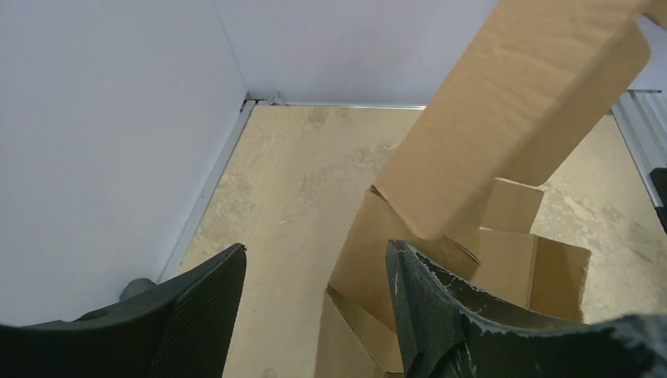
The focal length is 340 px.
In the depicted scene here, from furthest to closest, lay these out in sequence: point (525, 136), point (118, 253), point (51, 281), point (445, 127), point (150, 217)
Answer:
point (150, 217) → point (118, 253) → point (51, 281) → point (445, 127) → point (525, 136)

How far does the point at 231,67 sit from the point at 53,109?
15.64 inches

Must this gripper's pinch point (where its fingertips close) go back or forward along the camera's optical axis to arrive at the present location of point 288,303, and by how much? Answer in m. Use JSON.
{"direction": "forward", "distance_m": 0.325}

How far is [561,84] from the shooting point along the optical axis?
0.13 metres

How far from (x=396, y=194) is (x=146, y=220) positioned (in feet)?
1.53

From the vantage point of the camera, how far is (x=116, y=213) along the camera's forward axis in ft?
1.49

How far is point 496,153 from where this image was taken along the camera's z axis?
0.14m

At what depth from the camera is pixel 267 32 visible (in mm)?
671

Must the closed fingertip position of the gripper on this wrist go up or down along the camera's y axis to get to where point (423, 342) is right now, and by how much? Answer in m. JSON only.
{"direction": "down", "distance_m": 0.023}

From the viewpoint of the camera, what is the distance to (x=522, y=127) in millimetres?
140

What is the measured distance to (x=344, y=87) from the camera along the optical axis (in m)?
0.74

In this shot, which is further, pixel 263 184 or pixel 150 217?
pixel 263 184

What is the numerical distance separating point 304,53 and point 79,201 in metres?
0.48

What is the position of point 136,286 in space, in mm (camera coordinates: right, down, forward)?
(-280, 130, 463)

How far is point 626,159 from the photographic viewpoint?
55.6 cm

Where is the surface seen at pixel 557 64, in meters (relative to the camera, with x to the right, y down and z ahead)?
(0.087, -0.051, 0.134)

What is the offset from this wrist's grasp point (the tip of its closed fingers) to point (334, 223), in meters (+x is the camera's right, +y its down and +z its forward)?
(0.001, 0.026, 0.396)

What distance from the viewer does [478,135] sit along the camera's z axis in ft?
0.50

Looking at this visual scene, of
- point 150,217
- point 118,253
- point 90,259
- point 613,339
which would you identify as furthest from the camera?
point 150,217

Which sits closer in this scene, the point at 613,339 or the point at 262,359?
the point at 613,339

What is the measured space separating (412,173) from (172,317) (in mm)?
122

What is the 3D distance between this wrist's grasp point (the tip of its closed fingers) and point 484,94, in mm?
101

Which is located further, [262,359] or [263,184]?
[263,184]

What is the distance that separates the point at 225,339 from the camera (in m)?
0.12

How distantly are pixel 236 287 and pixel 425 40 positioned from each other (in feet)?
2.04

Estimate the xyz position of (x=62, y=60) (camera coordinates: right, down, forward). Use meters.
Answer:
(-0.310, -0.148, 0.375)

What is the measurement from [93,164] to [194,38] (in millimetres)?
299
